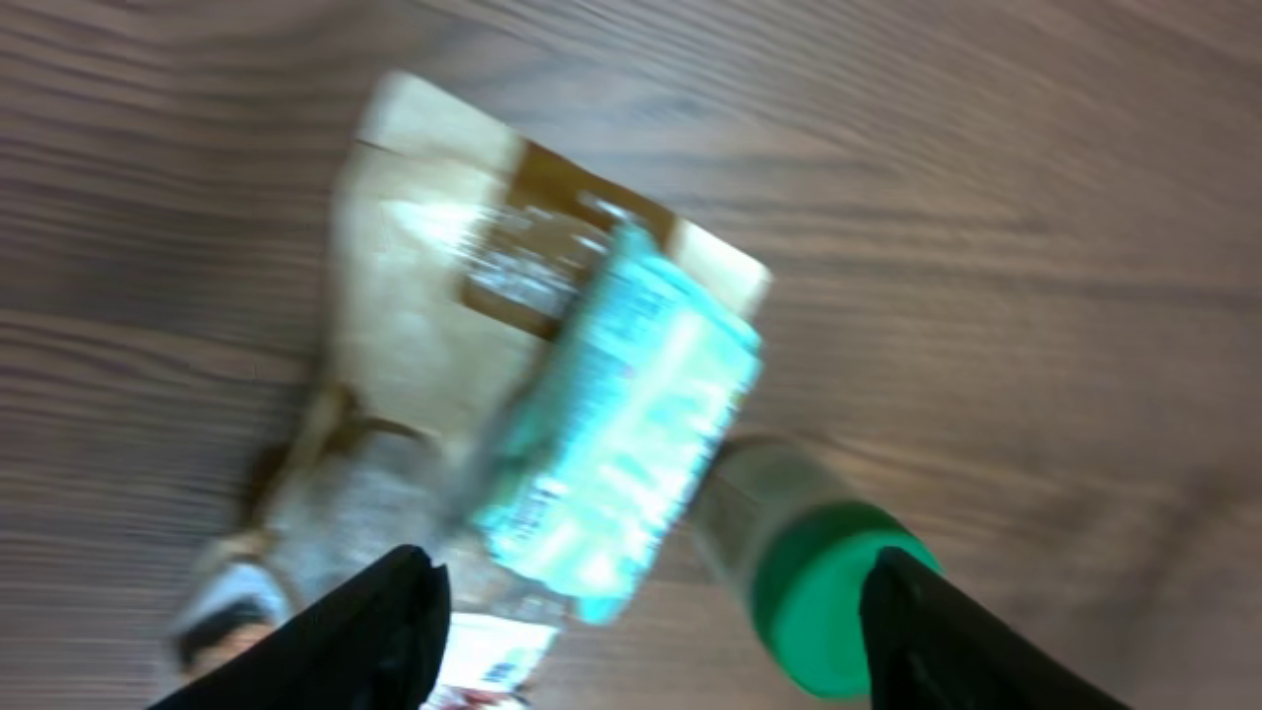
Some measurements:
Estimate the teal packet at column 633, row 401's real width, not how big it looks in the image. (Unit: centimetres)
6.8 centimetres, roughly.
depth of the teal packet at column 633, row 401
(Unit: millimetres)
It's 220 millimetres away.
